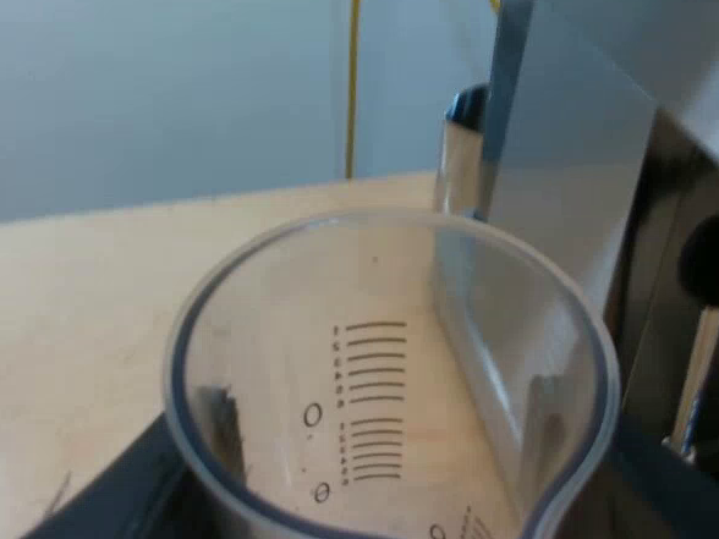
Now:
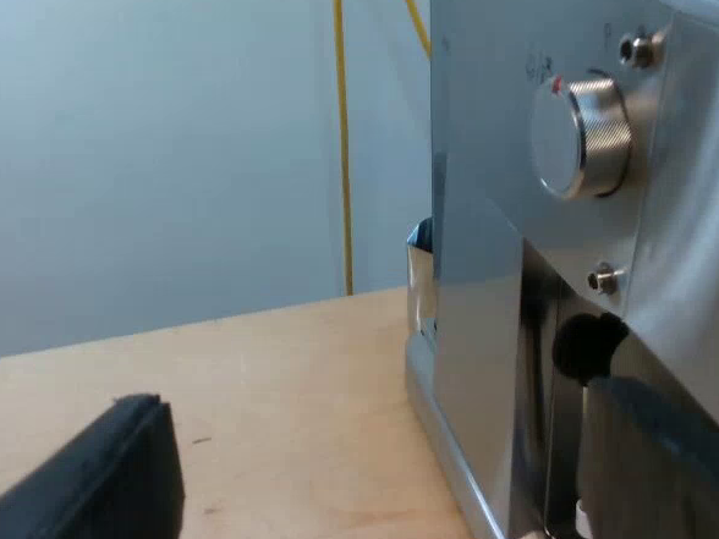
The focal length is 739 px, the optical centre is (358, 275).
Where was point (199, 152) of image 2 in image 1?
[193, 7]
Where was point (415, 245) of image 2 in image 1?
[453, 120]
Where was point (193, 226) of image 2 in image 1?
[184, 94]
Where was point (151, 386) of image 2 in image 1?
[138, 270]
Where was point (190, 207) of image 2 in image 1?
[181, 71]
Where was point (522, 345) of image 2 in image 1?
[628, 250]
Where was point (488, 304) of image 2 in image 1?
[578, 196]
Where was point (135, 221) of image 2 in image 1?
[119, 84]
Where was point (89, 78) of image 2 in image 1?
out of view
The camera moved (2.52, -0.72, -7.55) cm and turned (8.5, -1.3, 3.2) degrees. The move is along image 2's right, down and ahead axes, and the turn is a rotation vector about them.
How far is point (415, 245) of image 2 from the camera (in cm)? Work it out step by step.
In image 1: (453, 120)
Lens distortion: small
Corrected for the turn = (453, 120) rotated by (-8.5, 1.3, -3.2) degrees = (462, 226)
Parallax in x = 462 - 415 = 47 px
Pixels from centre = 462 - 358 = 104 px
Depth = (focal length * move right - pixels from centre * move ahead) / parallax = (739 * 2.52 - 104 * (-7.55)) / 47 = (1862.28 - (-785.2)) / 47 = 2647.48 / 47 = 56.3 cm
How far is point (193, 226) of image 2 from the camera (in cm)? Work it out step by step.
In image 1: (184, 94)
Lens distortion: small
Corrected for the turn = (184, 94) rotated by (-8.5, 1.3, -3.2) degrees = (199, 217)
Parallax in y = 217 - 226 = -9 px, too small to triangulate
Depth by eye ≈ 106.8 cm
